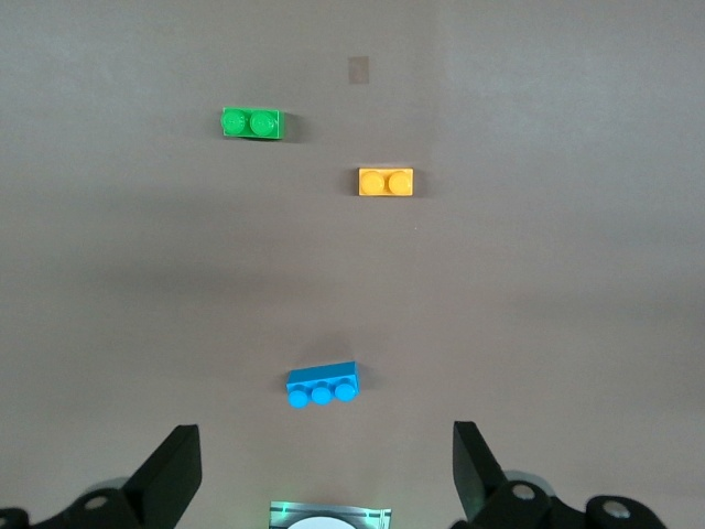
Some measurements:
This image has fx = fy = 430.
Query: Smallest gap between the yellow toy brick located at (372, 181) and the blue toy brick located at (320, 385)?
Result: 9.3 inches
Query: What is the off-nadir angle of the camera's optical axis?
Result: 16°
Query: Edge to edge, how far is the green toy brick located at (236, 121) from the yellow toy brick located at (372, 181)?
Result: 3.7 inches
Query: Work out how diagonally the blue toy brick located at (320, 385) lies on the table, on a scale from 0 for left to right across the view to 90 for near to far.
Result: 9°
